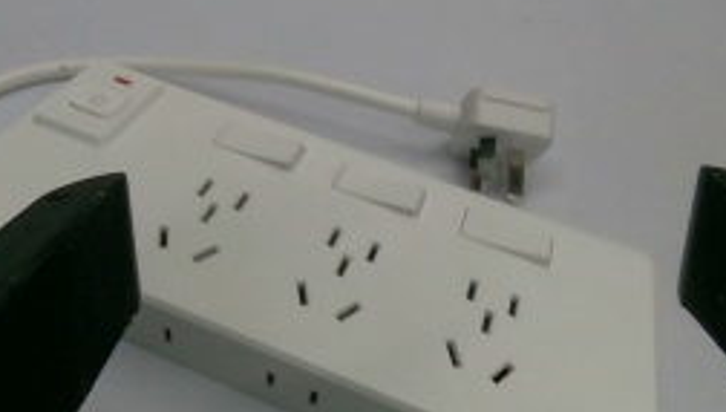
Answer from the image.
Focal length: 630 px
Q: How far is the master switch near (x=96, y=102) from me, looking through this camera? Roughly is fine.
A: That's 0.21 m.
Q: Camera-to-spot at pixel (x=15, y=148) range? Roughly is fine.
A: Around 0.20 m.
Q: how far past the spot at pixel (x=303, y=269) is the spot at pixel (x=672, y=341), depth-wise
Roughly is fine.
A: By about 0.04 m.
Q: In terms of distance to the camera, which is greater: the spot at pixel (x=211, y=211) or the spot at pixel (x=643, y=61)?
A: the spot at pixel (x=643, y=61)
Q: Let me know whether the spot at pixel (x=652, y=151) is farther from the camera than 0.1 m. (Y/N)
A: Y
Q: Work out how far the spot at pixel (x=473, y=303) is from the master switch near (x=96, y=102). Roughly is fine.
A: They're about 0.14 m apart.
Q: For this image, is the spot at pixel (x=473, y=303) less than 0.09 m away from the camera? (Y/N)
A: N
